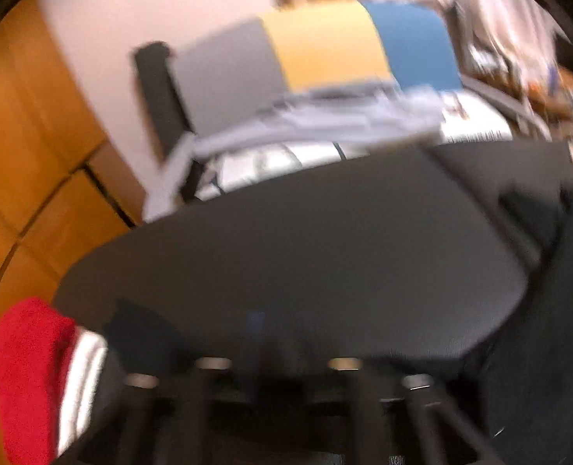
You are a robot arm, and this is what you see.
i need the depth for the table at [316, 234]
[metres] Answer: Its depth is about 0.27 metres.
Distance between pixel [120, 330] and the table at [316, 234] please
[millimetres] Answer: 298 millimetres or so.
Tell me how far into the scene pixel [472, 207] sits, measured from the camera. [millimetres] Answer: Around 228 millimetres.
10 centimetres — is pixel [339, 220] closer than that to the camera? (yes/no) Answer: No.
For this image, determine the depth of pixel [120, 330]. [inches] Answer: Estimated at 10 inches.
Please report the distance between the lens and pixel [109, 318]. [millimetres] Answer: 277 millimetres, roughly.
